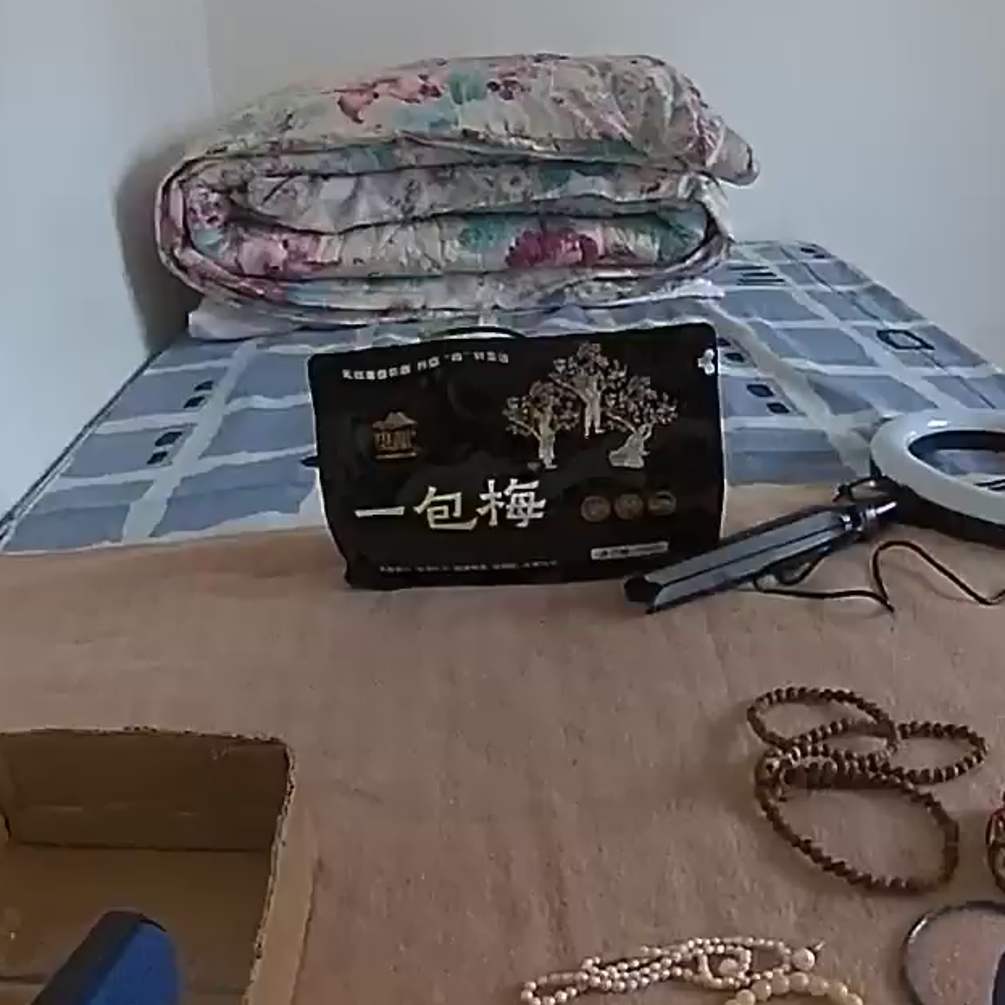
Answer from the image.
Operator: Of the right or left border of the picture, which does the cardboard box at (39, 833) sit nearer to?
Robot: Left.
Operator: In which direction, right or left, would the cardboard box at (39, 833) travel across the frame if it were brought toward the middle?
Robot: Right.
